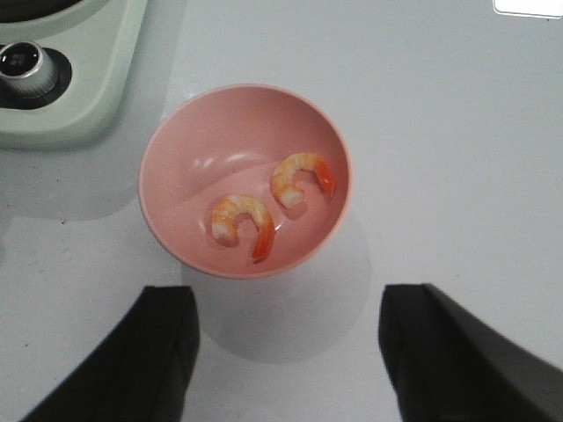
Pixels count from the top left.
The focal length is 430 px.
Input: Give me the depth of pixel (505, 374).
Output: 7.4 cm.
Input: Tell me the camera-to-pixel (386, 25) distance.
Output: 39.4 cm.
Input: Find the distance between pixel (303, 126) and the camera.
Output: 30.7 cm.
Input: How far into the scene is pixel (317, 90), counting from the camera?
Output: 36.9 cm.
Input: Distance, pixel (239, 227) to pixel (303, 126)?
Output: 8.6 cm.
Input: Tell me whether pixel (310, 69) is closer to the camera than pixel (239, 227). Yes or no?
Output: No.
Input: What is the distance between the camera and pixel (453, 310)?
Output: 9.5 cm.
